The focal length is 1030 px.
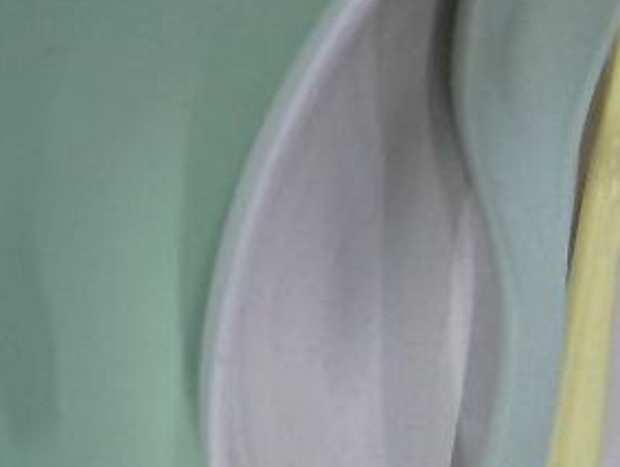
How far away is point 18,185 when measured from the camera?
0.15 metres

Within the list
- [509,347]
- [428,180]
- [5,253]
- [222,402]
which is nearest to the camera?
[5,253]

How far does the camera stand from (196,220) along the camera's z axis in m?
0.17

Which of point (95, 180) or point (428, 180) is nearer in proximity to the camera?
point (95, 180)

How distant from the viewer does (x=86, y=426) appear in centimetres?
16.7

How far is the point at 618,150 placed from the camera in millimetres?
214

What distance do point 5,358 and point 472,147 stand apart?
0.09 metres

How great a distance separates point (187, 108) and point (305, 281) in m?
0.04

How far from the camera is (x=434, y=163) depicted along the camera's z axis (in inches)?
7.82

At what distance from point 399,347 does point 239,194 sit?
0.05 meters

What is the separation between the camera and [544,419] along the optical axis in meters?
0.24

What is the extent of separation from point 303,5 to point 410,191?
1.68 inches

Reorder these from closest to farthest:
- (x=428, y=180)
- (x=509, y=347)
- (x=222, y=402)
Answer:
(x=222, y=402) < (x=428, y=180) < (x=509, y=347)

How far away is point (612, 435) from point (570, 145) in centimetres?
8.5

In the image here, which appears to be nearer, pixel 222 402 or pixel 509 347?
pixel 222 402

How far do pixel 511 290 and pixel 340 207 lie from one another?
0.174 ft

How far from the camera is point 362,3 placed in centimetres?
16.2

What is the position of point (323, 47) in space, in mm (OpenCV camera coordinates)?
(2, -29, 163)

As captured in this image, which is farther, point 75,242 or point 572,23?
point 572,23

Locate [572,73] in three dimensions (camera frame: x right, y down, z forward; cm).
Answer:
(4.8, -2.9, 20.1)

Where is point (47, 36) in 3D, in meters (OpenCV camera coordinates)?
(-0.038, -0.029, 0.149)

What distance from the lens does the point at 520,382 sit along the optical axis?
0.23m

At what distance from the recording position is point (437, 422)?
0.22m
